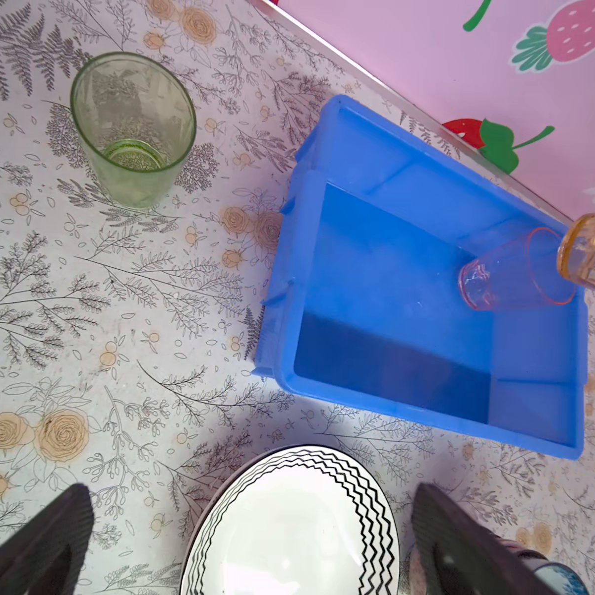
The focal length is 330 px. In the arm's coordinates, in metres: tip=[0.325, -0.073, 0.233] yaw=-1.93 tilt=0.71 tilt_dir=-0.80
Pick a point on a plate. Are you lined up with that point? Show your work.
Plate: at (287, 536)
Where the gripper would land, going straight down: (164, 414)
Gap right in the picture ≈ 0.116 m
Gap up in the picture ≈ -0.107 m
Picture right, in the arm's axes = (cos(yaw), sin(yaw)) = (cos(-1.93), sin(-1.93)) = (-0.352, -0.936)
Picture up, in the arm's axes = (-sin(yaw), cos(yaw)) = (0.936, -0.352)
Move = gap right × picture right + gap up × picture up = 0.116 × (-0.352, -0.936) + (-0.107) × (0.936, -0.352) = (-0.141, -0.071) m
Target = tip + move = (0.325, -0.073) + (-0.141, -0.071) = (0.184, -0.144) m
Length of the move = √((-0.141)² + (-0.071)²) = 0.158 m
Lined up (within 0.02 m)? 0.158 ≥ 0.02, so no
